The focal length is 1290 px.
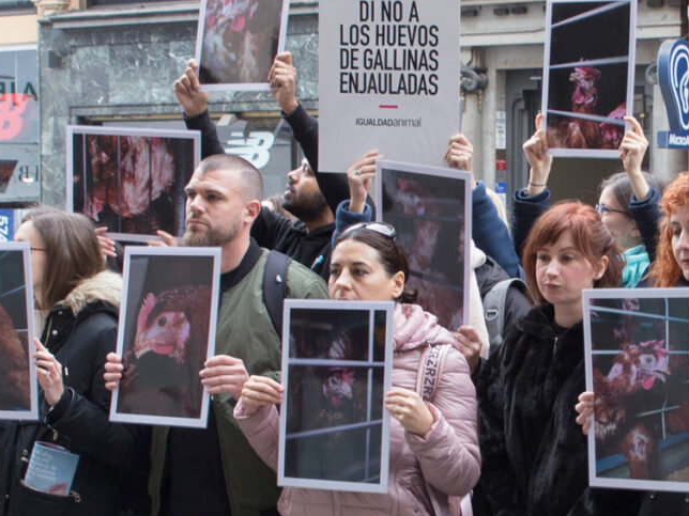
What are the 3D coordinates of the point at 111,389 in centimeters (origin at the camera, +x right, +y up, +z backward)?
(-67, -38, -365)

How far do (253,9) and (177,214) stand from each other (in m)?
0.79

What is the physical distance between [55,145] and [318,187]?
12.0 metres

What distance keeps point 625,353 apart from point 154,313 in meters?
1.30

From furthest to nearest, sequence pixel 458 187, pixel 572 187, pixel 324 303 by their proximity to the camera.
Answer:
1. pixel 572 187
2. pixel 458 187
3. pixel 324 303

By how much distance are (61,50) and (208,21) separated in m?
11.9

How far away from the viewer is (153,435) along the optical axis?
391 centimetres

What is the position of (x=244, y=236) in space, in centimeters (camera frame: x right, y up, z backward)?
(-31, 7, -396)

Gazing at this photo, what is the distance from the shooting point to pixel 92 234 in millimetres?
4150

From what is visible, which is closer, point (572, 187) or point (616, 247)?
point (616, 247)

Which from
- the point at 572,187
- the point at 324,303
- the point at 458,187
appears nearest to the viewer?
the point at 324,303

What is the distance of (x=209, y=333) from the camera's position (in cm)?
360

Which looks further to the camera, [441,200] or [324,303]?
[441,200]

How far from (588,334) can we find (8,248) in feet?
5.56

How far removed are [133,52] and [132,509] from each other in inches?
483

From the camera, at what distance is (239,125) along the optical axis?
1484cm

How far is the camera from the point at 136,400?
11.8 feet

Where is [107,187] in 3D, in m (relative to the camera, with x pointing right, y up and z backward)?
(-0.87, 0.26, -4.68)

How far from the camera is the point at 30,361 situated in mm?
3699

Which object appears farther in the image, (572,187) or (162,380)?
(572,187)

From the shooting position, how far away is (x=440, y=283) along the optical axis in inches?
156

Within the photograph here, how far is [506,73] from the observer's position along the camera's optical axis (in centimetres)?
1344

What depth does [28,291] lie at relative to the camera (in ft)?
12.3
